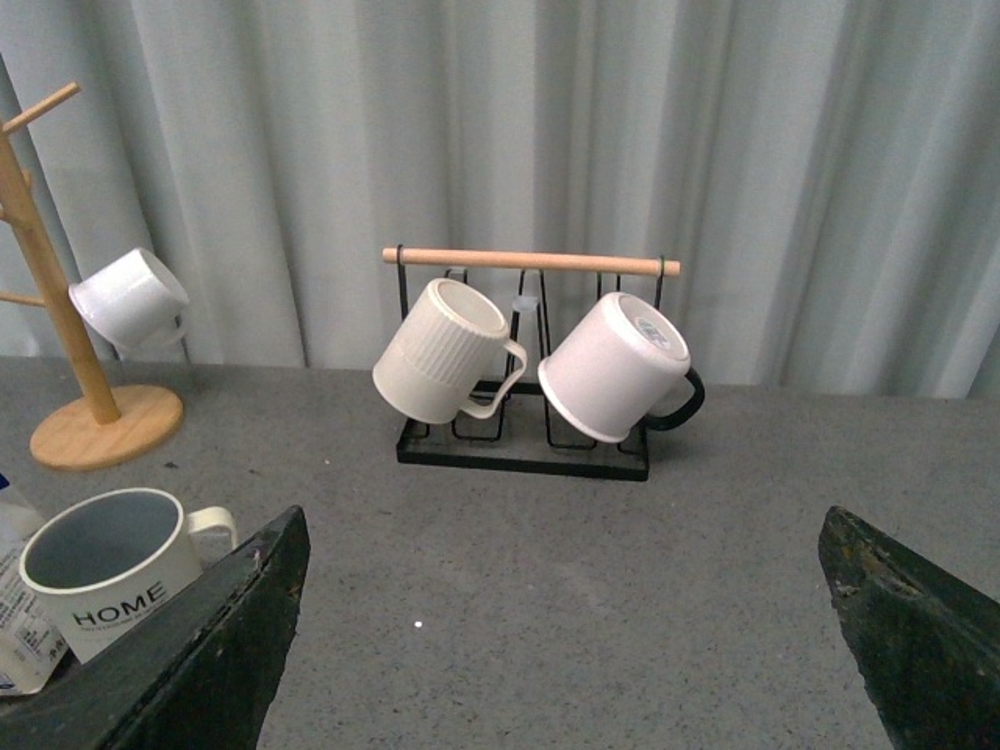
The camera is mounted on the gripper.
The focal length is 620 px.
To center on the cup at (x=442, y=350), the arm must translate left.
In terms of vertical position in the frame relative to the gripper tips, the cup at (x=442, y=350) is further up.
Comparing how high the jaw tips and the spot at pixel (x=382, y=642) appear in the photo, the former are higher.
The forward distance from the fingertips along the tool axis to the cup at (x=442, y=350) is 35.0 centimetres.
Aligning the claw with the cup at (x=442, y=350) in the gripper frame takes 5.4 centimetres to the left and 14.9 centimetres down.
